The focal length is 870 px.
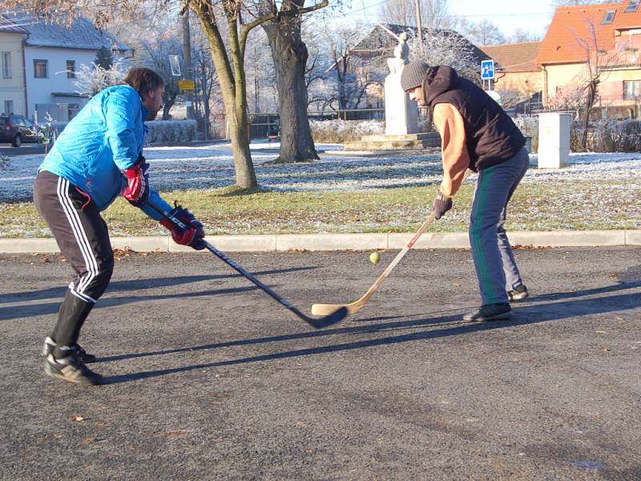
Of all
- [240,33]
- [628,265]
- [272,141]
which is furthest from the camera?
[272,141]

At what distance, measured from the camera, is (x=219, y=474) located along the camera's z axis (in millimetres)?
3480

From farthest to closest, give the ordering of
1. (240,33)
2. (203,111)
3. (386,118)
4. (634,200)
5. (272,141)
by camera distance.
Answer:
1. (203,111)
2. (272,141)
3. (386,118)
4. (240,33)
5. (634,200)

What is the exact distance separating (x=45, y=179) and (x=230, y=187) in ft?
33.5

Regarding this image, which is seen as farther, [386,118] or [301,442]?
[386,118]

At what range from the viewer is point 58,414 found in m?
4.29

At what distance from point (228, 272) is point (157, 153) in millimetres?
21755

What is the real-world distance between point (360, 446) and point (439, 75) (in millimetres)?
2965

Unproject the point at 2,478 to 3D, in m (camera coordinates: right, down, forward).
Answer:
(-1.28, 0.96, 3.49)

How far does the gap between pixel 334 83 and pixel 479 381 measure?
191 feet

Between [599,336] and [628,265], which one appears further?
[628,265]

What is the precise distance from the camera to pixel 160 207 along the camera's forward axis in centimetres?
511

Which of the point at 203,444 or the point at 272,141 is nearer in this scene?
the point at 203,444

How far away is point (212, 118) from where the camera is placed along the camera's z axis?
66188 mm

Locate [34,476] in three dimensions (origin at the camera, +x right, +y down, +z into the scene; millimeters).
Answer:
(-1156, 952, 3504)

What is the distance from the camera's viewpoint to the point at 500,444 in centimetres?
373

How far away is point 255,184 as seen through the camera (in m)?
15.0

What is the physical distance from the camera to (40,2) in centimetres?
1394

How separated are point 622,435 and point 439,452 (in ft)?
2.75

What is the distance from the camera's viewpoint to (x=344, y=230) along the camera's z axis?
10.1 meters

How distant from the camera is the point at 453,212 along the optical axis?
451 inches

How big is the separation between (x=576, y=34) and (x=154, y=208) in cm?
5604

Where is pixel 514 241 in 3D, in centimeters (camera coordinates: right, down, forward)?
(209, 1, 936)
